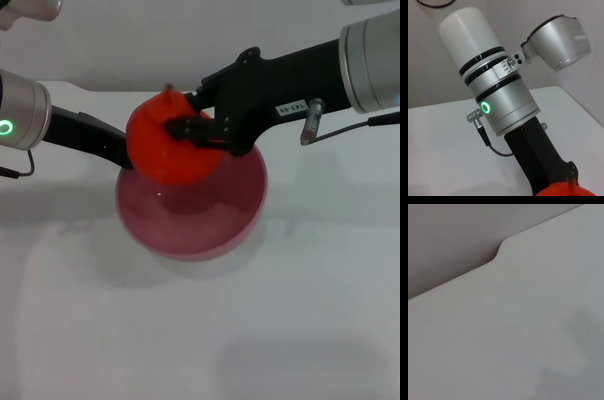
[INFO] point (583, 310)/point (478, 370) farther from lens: Point (583, 310).
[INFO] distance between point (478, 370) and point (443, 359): 3.5 centimeters.
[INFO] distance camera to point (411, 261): 40.0 centimeters.
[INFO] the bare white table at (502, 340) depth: 38.7 centimeters.
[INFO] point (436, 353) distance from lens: 36.1 centimeters.
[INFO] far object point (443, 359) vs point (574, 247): Point (574, 247).
